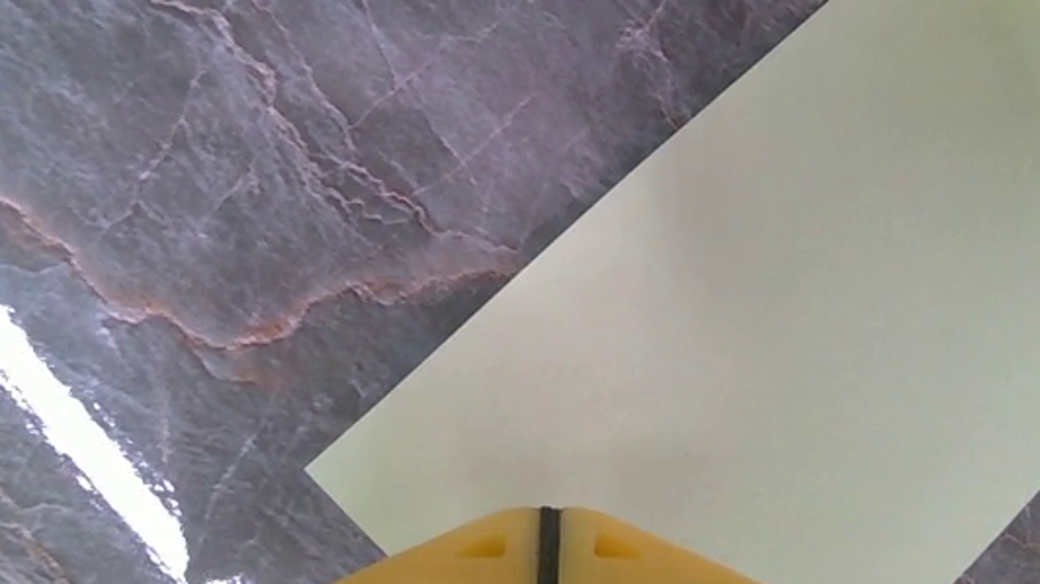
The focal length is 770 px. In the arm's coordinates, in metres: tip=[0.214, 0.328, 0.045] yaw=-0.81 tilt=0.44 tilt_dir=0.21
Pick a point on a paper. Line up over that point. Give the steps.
Paper: pixel (827, 338)
Spot straight below the gripper: (511, 461)
Error right in the image ~ 0.058 m
Error up in the image ~ 0.017 m
Image right, in the arm's axes = (cos(yaw), sin(yaw)) = (cos(-0.81), sin(-0.81)) = (0.689, -0.724)
Image up, in the arm's axes = (-sin(yaw), cos(yaw)) = (0.724, 0.689)
Move = error right * image right + error up * image up = 0.058 * (0.689, -0.724) + 0.017 * (0.724, 0.689) = (0.052, -0.030) m
Goal = tip + move = (0.214, 0.328) + (0.052, -0.030) = (0.266, 0.298) m
Length of the move = sqrt(0.052**2 + (-0.030)**2) = 0.060 m
Lined up before moving (within 0.02 m)? 0.060 >= 0.02, so no
